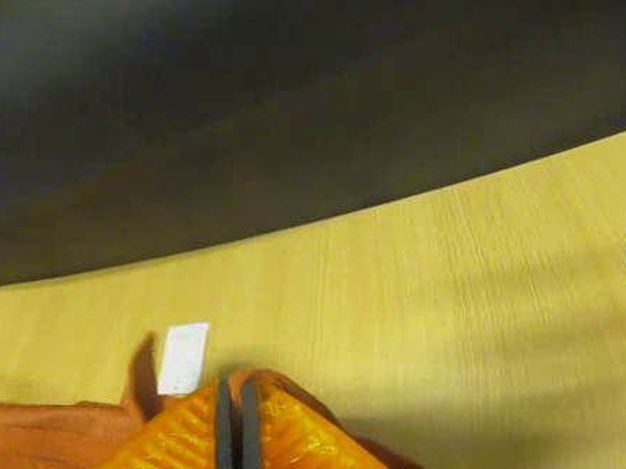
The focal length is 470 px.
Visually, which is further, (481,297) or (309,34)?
(481,297)

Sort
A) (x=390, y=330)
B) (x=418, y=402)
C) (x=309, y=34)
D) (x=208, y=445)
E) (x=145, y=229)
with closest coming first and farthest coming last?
1. (x=208, y=445)
2. (x=309, y=34)
3. (x=418, y=402)
4. (x=390, y=330)
5. (x=145, y=229)

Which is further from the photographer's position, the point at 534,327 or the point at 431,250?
the point at 431,250

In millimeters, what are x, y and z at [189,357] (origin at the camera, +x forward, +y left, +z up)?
(415, 113, -137)

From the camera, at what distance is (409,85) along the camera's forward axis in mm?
314

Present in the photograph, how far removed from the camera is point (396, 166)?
0.40m

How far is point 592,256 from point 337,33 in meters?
0.28

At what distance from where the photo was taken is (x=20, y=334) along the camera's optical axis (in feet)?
1.74

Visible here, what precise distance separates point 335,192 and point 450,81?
16.1cm

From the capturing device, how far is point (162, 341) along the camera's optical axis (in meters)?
0.44

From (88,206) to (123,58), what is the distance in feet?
0.66

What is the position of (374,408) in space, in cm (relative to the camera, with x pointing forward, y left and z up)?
(32.4, -5.1, -15.0)

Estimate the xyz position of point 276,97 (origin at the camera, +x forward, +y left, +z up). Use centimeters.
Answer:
(31.5, 2.4, 11.1)

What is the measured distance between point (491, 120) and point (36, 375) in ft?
1.92

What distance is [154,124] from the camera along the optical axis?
0.33m

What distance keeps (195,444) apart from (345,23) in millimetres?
273

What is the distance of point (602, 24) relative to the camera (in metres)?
0.27

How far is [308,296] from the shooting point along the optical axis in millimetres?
422

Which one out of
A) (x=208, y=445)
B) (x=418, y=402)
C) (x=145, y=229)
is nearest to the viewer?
(x=208, y=445)

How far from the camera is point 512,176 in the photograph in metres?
0.42

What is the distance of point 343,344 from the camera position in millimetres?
374
